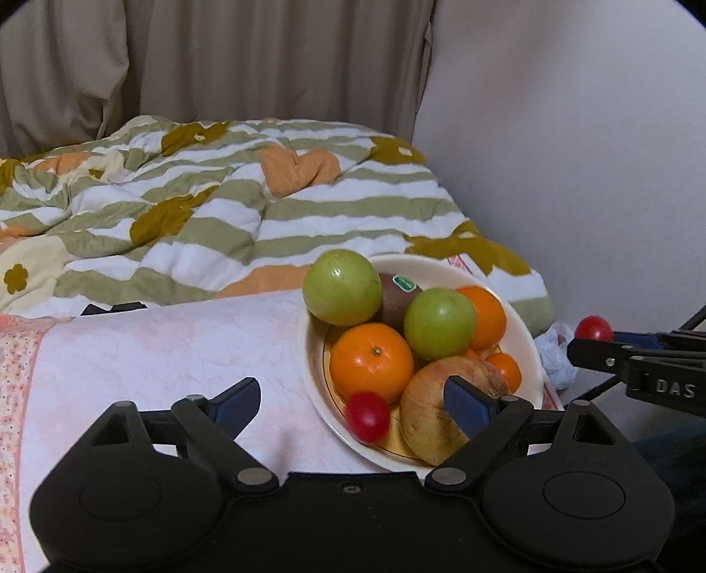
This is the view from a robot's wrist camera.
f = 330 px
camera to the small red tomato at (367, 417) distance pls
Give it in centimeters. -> 18.5cm
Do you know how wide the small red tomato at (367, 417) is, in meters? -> 0.026m
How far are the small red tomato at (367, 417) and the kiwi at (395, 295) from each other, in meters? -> 0.102m
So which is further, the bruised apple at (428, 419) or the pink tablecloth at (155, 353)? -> the pink tablecloth
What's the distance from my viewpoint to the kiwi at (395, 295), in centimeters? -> 25.3cm
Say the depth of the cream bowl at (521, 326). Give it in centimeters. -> 27.1cm
